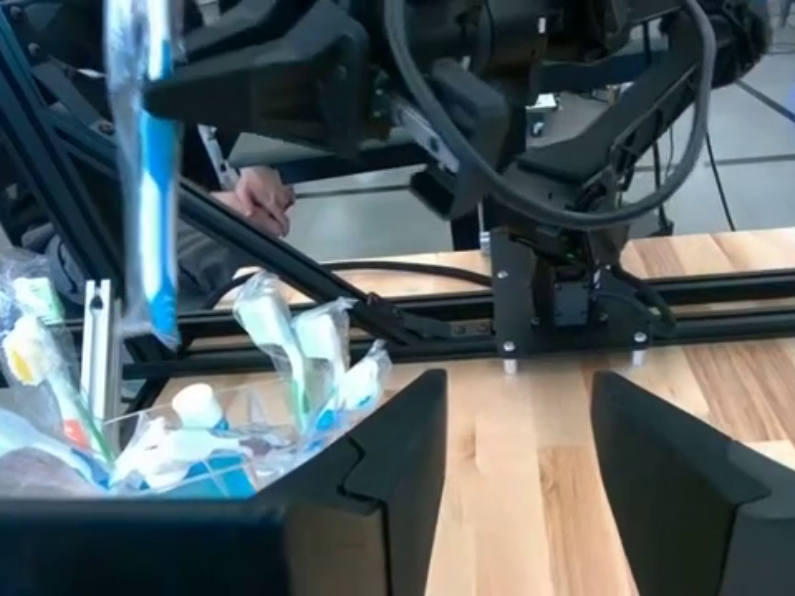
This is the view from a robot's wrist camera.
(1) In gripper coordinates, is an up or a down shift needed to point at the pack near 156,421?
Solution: It's down in the gripper's frame.
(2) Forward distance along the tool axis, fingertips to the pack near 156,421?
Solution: The pack near 156,421 is 170 millimeters ahead.
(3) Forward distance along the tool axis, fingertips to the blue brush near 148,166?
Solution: The blue brush near 148,166 is 106 millimeters ahead.
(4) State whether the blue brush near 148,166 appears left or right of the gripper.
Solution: Left for the blue brush near 148,166.
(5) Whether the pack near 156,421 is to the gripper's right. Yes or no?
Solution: No.
